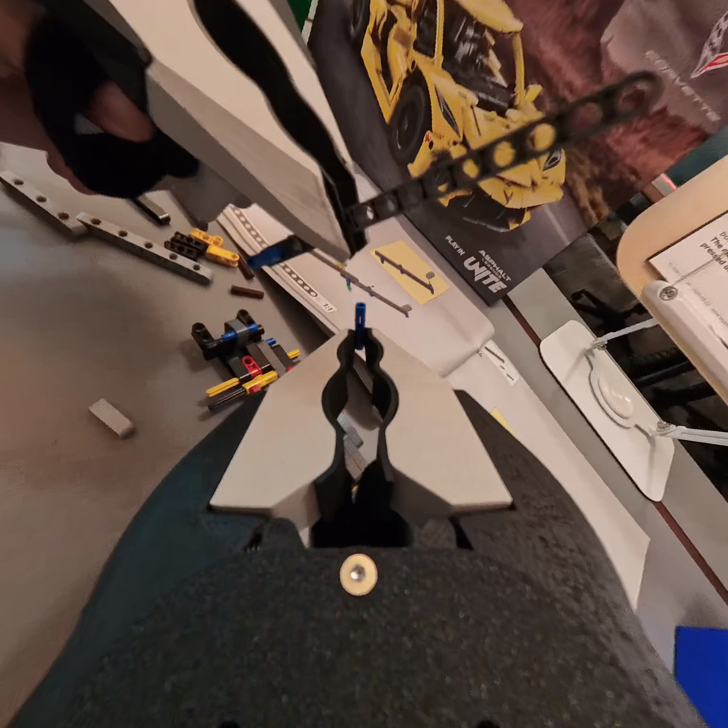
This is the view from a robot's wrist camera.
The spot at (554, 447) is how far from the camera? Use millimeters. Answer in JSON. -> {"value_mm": 315}
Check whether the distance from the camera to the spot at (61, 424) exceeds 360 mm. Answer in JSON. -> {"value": false}
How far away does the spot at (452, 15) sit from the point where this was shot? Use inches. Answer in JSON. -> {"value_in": 10.9}
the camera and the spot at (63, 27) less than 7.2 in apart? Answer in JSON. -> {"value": true}
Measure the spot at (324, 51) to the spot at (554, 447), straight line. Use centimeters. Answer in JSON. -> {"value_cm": 51.2}
